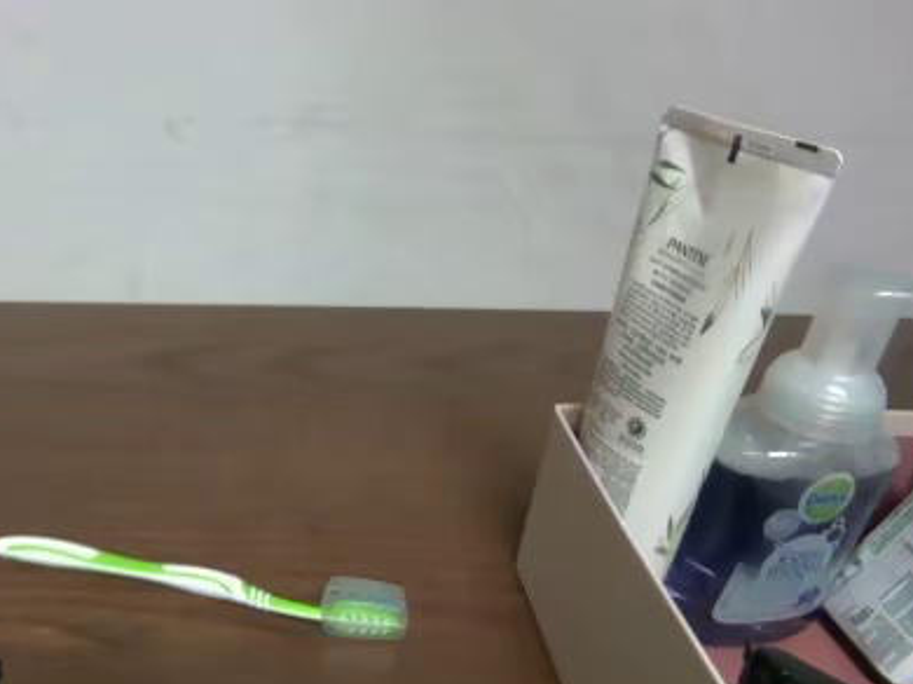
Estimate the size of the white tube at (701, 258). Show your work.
True size ≈ 13.0 cm
Edges: (604, 485), (758, 129)
Apparent size = sqrt((758 - 604)^2 + (485 - 129)^2) = 388 px
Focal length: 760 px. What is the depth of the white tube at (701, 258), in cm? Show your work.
Depth = focal length * true size / apparent size = 760 * 13.0 / 388 = 25.5 cm
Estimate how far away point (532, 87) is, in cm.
54.9
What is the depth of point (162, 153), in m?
0.543
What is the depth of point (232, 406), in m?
0.480
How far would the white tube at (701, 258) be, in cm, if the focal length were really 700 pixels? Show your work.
Depth = focal length * true size / apparent size = 700 * 13.0 / 388 = 23.5 cm
